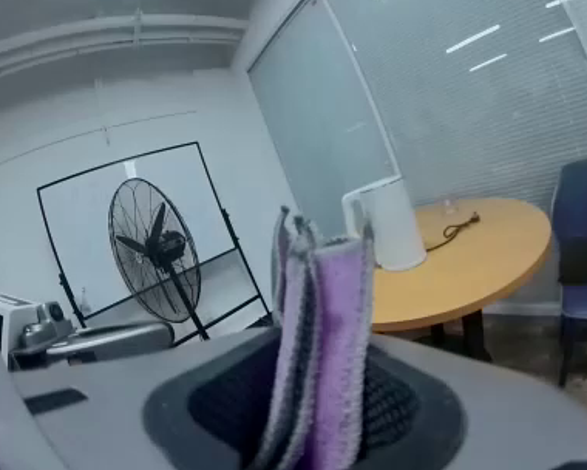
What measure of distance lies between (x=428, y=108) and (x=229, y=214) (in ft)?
5.488

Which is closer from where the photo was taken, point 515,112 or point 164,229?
point 515,112

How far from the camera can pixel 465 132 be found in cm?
88.0

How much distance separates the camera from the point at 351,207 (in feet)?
2.198

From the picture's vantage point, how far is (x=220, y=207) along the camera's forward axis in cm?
177.1

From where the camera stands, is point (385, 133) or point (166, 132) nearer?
point (385, 133)

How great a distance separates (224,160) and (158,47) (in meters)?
1.385

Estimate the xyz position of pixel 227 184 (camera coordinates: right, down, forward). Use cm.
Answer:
(-58.1, -43.4, 198.6)

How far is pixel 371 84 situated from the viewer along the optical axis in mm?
1142

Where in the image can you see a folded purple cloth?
[315, 388]

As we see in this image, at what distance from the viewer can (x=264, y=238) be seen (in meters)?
2.110

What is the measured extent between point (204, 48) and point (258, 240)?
205.6cm

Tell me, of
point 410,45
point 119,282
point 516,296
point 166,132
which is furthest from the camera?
point 166,132

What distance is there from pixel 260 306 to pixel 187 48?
262.0 centimetres

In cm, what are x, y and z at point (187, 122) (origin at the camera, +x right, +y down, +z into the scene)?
(-95.9, -97.5, 185.0)

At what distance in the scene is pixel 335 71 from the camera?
1.272 meters

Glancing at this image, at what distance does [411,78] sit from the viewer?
957 millimetres

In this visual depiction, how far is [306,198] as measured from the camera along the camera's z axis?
6.659 feet
